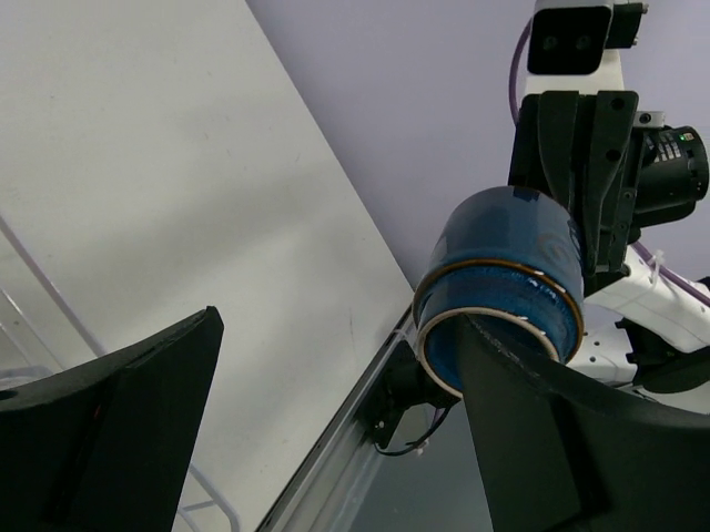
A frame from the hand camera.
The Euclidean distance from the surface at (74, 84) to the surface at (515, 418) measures 53 centimetres.
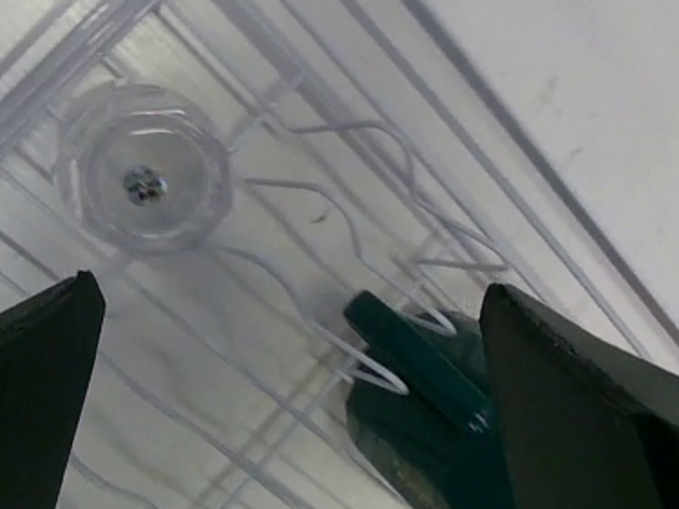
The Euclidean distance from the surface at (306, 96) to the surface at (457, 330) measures 12 centimetres.
